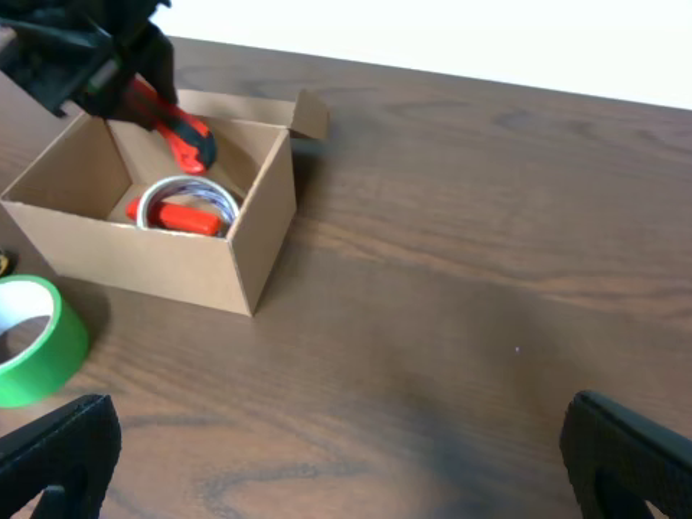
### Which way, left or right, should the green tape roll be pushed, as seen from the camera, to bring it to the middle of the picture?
right

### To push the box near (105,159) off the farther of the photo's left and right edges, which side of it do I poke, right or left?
left

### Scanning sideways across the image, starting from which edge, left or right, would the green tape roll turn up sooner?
left

